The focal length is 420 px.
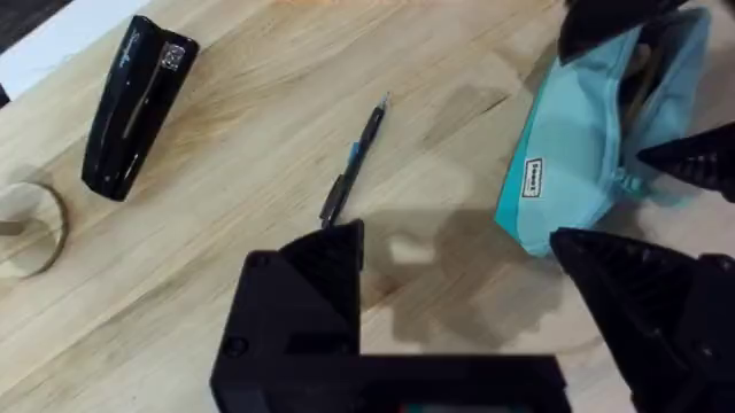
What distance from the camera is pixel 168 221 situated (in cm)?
42.3

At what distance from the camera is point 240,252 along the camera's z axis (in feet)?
1.343

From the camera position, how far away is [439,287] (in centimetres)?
38.3

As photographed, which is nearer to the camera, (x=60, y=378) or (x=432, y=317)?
(x=432, y=317)

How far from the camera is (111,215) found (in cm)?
43.1

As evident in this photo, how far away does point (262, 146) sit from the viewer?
1.384 ft

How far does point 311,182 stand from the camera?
0.410 metres

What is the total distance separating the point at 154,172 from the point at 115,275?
11.1 centimetres

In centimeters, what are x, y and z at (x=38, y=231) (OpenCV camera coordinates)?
(-33.8, 2.1, 43.4)

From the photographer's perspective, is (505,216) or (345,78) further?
(345,78)

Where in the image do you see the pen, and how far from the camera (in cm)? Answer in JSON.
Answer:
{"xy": [351, 176], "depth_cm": 40.2}

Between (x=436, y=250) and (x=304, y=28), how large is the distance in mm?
265

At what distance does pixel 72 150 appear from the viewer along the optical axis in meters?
0.448

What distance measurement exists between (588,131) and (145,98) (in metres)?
0.401

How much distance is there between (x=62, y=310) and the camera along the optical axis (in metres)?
0.424

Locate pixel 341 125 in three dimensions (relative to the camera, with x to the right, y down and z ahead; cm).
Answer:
(-2.2, -8.5, 41.5)

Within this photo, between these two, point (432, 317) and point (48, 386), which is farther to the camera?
point (48, 386)

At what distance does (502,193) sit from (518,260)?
0.063m
